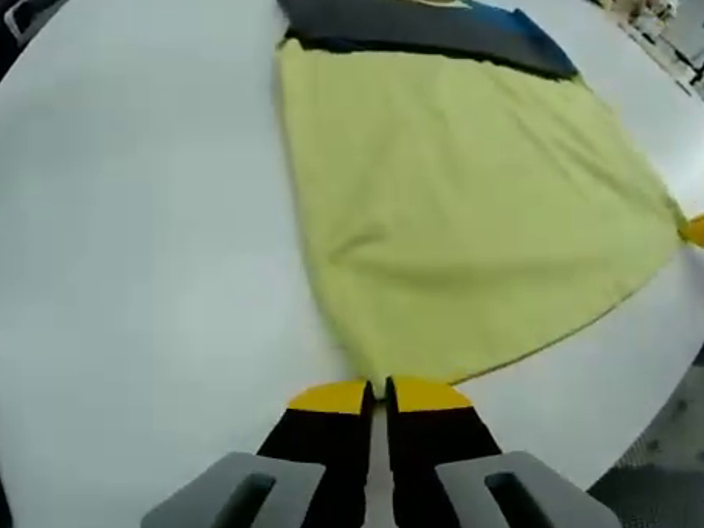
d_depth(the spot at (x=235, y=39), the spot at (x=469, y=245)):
5.1 cm.
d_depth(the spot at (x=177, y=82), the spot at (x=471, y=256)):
2.6 cm.
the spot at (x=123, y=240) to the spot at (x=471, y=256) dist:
17.9 cm.
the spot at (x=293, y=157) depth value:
16.8 cm.
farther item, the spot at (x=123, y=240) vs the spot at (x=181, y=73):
The spot at (x=181, y=73).
